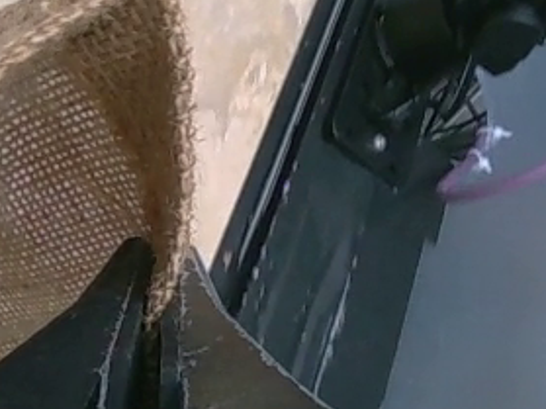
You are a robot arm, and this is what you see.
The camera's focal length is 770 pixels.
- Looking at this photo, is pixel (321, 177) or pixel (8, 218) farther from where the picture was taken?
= pixel (321, 177)
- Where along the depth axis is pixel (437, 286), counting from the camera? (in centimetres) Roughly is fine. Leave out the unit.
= 52
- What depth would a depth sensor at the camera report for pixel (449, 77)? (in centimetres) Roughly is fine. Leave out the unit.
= 51
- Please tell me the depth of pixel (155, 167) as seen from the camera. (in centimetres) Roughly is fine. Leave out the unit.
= 13
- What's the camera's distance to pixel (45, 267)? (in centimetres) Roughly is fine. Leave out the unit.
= 16
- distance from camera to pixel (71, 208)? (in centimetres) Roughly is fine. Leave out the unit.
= 15
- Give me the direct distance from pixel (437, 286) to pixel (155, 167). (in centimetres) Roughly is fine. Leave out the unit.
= 41
